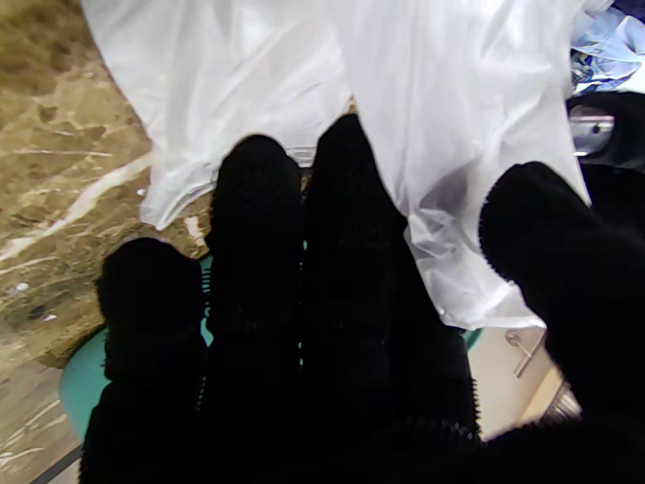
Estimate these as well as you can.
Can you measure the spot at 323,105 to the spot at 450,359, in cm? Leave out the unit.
13.5
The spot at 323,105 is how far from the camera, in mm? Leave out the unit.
181
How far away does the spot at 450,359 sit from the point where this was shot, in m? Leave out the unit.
0.095
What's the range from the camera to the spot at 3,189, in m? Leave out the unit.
0.100
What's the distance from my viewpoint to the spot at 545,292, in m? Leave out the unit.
0.065
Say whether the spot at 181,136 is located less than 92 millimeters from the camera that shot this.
No
